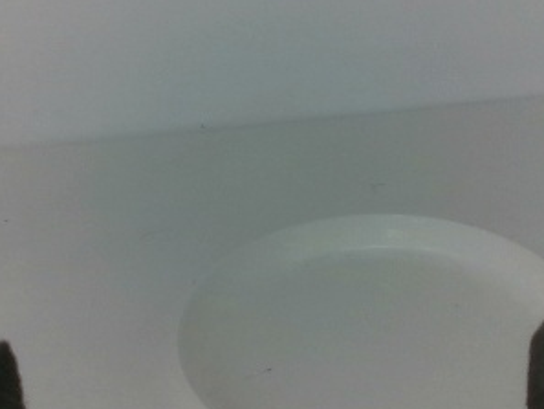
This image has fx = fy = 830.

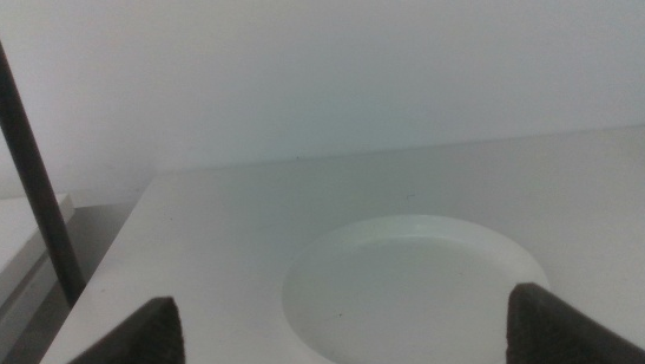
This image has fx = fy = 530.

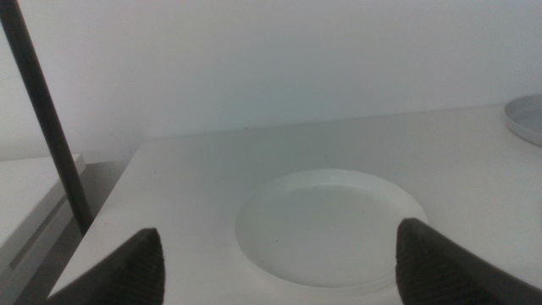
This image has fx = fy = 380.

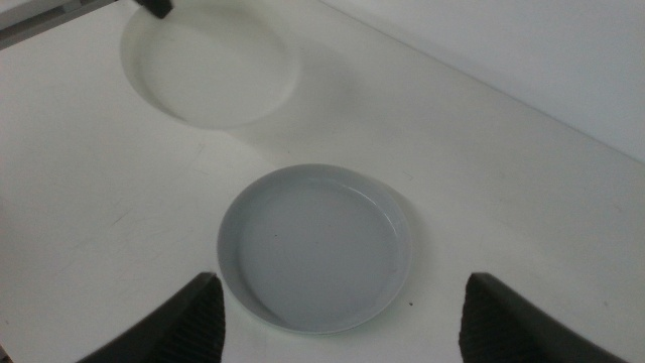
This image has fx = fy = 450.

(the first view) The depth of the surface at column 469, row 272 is 17.1 in.
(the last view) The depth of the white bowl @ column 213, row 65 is 21.3 in.
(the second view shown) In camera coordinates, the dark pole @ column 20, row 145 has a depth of 16.3 in.
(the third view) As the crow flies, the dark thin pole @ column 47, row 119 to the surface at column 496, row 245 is 18.1 in.
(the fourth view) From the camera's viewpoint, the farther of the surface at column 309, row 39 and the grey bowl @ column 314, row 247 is the surface at column 309, row 39.
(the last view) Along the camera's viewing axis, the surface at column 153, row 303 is 15.9 in out.
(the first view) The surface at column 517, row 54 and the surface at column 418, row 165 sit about 5.3 in from each other.
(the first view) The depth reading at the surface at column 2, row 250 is 20.1 in.
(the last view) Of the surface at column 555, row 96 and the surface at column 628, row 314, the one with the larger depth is the surface at column 555, row 96.
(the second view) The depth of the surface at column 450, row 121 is 24.7 in.
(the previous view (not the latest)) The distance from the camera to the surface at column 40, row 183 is 20.6 in.
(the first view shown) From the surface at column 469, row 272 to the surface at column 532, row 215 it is 3.2 in.
